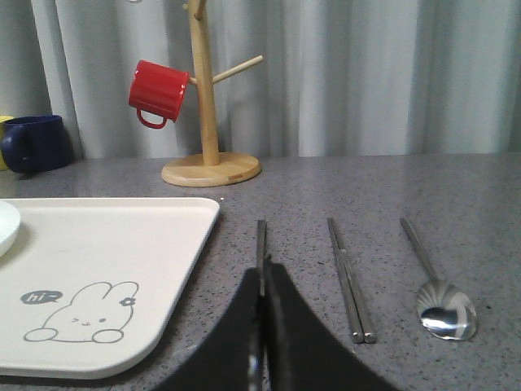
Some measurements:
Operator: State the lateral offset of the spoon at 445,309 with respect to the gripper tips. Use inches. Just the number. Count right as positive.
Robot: 4.9
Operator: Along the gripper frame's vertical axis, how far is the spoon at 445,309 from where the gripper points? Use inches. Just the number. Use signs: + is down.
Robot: 4.1
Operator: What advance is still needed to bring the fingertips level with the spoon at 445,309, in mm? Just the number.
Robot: 132
